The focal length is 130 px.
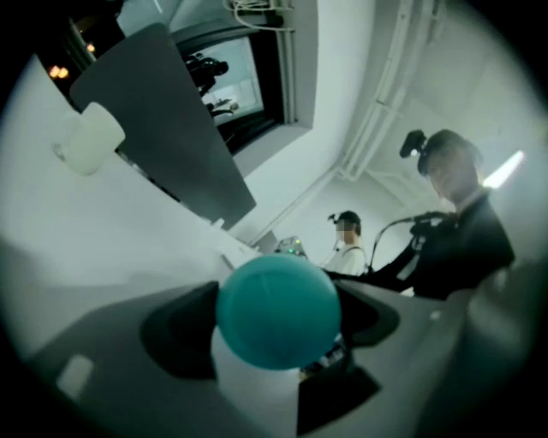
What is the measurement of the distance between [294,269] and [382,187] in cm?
293.5

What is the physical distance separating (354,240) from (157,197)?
3.550 feet

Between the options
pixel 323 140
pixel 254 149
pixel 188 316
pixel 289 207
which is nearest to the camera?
pixel 188 316

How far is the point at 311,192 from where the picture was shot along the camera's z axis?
6.175ft

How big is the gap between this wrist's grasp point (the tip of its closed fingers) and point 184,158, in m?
0.412

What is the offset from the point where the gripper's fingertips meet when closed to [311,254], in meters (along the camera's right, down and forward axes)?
(0.527, 0.469, 1.714)

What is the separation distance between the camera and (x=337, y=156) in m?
1.890

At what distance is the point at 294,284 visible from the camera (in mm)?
65

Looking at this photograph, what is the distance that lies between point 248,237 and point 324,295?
1521 mm

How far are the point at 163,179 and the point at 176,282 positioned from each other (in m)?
0.320

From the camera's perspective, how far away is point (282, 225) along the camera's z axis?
1.894 m

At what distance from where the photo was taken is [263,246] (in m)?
1.300

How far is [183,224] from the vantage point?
0.329 meters

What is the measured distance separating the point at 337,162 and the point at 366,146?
56.3cm

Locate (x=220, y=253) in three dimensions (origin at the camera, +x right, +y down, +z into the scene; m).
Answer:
(-0.191, 0.121, 0.422)

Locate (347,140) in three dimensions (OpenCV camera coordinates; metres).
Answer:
(1.159, -1.266, 1.718)

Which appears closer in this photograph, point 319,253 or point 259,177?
point 259,177

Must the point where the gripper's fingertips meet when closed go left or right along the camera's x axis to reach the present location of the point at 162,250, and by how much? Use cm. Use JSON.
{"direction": "left", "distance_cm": 20.4}

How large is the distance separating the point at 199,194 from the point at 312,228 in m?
1.765

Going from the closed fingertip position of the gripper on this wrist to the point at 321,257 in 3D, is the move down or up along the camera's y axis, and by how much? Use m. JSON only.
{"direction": "down", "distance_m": 0.504}

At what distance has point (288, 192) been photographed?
57.89 inches

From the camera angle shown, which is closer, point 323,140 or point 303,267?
point 303,267

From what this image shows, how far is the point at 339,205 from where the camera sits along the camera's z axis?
2.028 meters

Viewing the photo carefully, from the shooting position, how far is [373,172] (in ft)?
6.404

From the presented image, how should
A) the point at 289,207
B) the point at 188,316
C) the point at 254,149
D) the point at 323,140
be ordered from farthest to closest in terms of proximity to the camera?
the point at 289,207, the point at 323,140, the point at 254,149, the point at 188,316

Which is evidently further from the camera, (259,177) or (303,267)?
(259,177)

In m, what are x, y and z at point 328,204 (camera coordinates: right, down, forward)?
(0.896, -0.242, 2.059)
